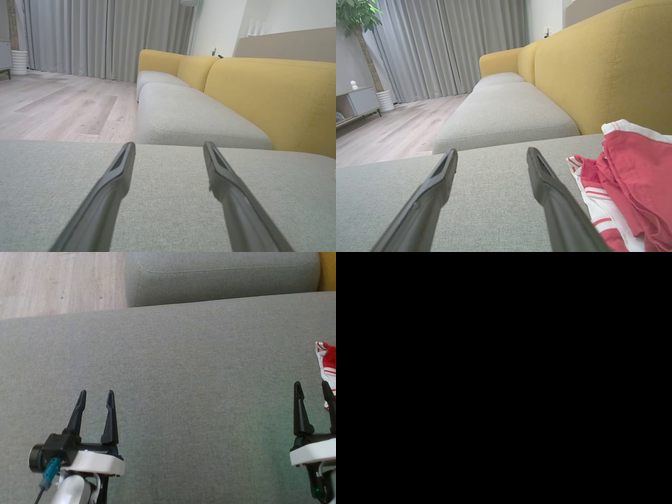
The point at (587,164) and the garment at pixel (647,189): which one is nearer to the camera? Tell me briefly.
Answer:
Closer: the garment at pixel (647,189)
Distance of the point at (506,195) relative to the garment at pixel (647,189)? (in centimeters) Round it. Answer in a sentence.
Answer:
I'd say 16 cm.
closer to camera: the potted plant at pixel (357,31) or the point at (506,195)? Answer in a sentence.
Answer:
It looks like the point at (506,195) is nearer.
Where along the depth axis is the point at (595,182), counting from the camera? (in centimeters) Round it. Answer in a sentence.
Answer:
I'd say 24 cm.
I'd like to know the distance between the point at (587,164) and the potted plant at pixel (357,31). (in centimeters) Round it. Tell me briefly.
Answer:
Best guess: 370 cm.
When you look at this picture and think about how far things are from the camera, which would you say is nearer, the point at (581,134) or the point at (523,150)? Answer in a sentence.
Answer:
The point at (523,150) sits closer.
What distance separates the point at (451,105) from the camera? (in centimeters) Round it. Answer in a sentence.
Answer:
I'd estimate 269 cm.
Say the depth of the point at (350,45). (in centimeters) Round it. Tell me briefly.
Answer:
About 261 cm from the camera.
